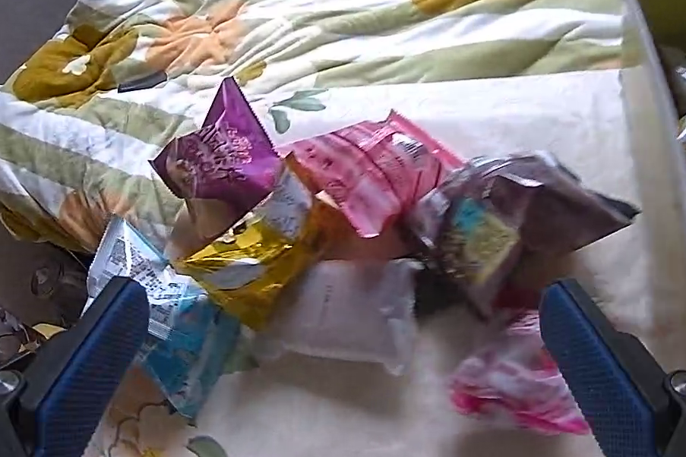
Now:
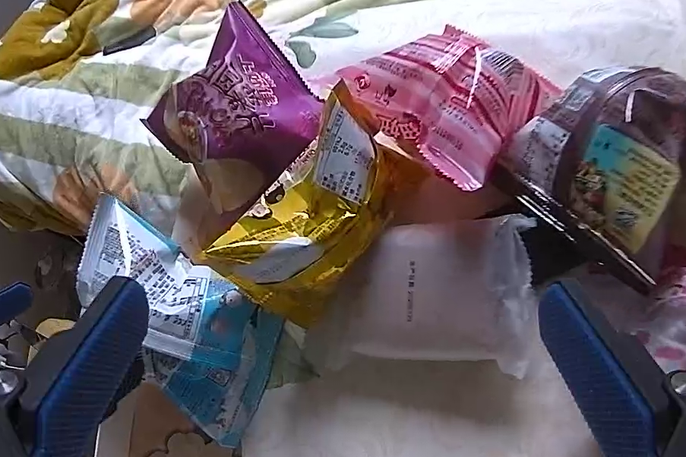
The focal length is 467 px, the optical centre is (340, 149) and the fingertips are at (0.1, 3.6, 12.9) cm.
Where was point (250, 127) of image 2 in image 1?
[227, 178]
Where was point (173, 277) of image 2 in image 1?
[161, 280]
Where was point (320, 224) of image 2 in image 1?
[266, 251]
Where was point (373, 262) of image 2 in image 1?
[305, 283]
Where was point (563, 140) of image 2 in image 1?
[445, 207]
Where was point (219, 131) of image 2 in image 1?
[206, 178]
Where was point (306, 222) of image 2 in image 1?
[257, 249]
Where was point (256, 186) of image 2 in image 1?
[228, 220]
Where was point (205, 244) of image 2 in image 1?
[186, 257]
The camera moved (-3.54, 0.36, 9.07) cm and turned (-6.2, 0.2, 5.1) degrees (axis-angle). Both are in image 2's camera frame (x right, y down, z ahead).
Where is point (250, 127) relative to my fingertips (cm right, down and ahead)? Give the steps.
Match in image 1: (227, 178)
Lens distortion: small
With the camera's turn undone = (227, 178) rotated by (6.2, -0.2, -5.1) degrees = (226, 137)
Parallax in x = 226 - 250 = -24 px
Pixels from centre = 226 - 340 = -114 px
Depth = (focal length * move right - pixels from centre * move ahead) / parallax = (467 * (-3.54) - (-114) * 9.07) / (-24) = (-1653.18 - (-1033.98)) / (-24) = -619.2 / (-24) = 25.8 cm
Right of the camera = (x - centre x) * depth / focal length = (250 - 340) * 25.8 / 467 = -5.0 cm
Down from the camera = (y - centre y) * depth / focal length = (127 - 149) * 25.8 / 467 = -1.2 cm
From the fingertips = (right, down, depth) - fingertips = (-5.0, -1.2, 25.8) - (0.1, 3.6, 12.9) = (-5.1, -4.8, 12.9) cm
Is that point where the fingertips would close? no
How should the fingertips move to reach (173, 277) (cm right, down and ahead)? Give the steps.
Match in image 1: (161, 280)
Lens distortion: too large to triangulate
Estimated depth ≈ 24.1 cm
Right of the camera ≈ -9.3 cm
Down from the camera ≈ 7.1 cm
From the fingertips = (right, down, depth) - fingertips = (-9.3, 7.1, 24.1) - (0.1, 3.6, 12.9) = (-9.4, 3.5, 11.2) cm
Is that point where the fingertips would close? no
